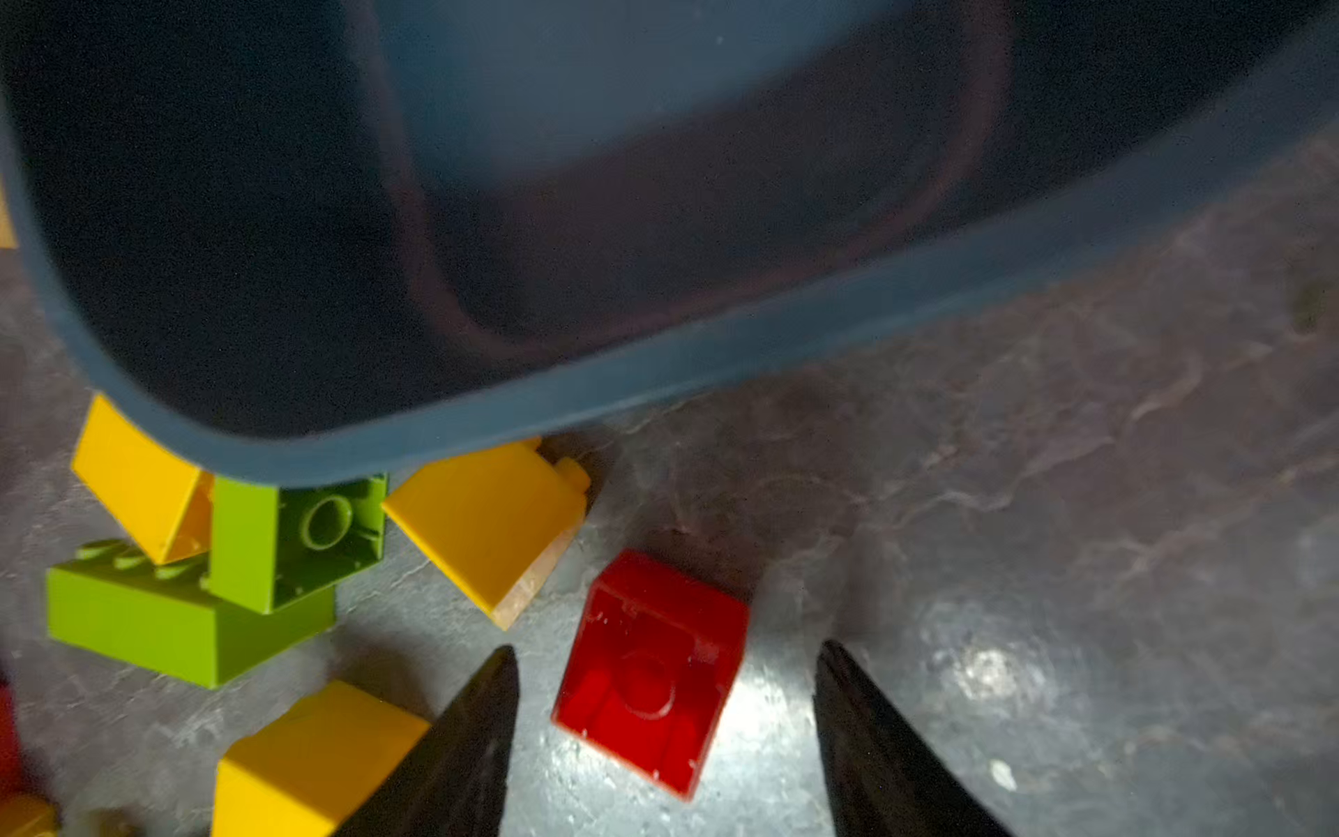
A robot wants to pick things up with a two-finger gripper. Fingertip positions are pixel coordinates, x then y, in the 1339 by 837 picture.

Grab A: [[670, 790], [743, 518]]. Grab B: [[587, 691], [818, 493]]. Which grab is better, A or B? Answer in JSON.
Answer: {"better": "A", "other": "blocked"}

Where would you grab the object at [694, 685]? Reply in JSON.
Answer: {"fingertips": [[546, 727], [805, 543]]}

